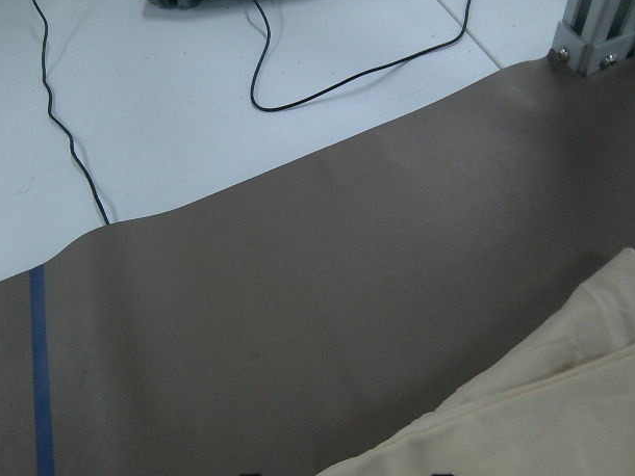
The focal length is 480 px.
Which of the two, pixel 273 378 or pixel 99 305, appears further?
pixel 99 305

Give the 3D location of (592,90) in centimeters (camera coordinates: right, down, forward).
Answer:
(17.0, -9.1, 30.0)

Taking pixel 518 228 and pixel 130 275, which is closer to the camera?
pixel 518 228

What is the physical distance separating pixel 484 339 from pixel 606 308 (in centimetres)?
5.6

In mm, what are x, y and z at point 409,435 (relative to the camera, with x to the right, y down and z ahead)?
(40, 85, 208)

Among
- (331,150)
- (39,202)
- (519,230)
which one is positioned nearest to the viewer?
(519,230)

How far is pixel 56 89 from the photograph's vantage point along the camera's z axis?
58.7 centimetres

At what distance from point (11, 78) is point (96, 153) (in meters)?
0.221

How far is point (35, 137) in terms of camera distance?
55.0 cm

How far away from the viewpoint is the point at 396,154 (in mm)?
305

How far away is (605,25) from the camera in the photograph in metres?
0.273

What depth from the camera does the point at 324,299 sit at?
0.265 metres

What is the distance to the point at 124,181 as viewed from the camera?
487 millimetres

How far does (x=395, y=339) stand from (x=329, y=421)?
0.052 meters

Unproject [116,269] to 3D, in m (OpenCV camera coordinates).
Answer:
(-0.125, 0.020, 0.300)

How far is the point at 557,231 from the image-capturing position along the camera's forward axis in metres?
0.260

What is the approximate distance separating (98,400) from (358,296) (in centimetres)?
15.1

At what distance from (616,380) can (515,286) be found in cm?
6.2

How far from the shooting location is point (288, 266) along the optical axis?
27.9 centimetres

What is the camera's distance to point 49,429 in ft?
0.841

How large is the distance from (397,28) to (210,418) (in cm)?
44.6

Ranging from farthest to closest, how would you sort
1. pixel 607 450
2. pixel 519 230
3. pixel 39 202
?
pixel 39 202
pixel 519 230
pixel 607 450

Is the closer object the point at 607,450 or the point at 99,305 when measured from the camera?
the point at 607,450
